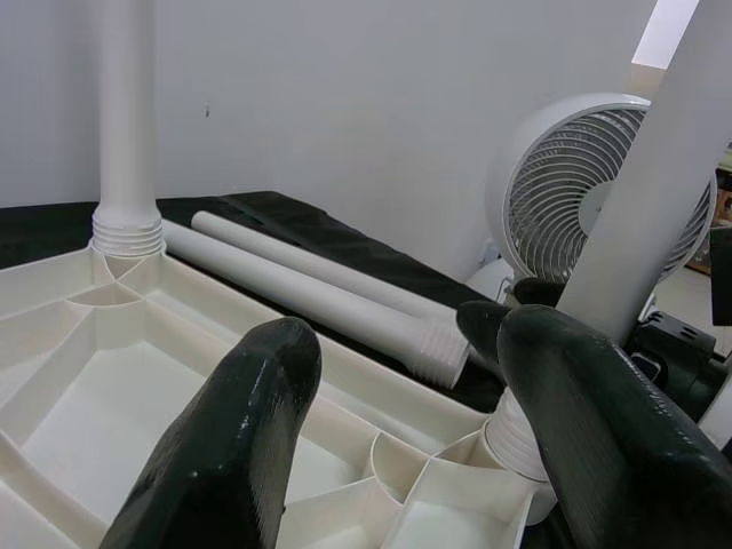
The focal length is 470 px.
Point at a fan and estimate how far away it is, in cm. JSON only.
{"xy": [550, 183], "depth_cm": 55.1}
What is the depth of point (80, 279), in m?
0.328
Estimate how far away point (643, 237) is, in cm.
20.8
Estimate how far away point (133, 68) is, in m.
0.309
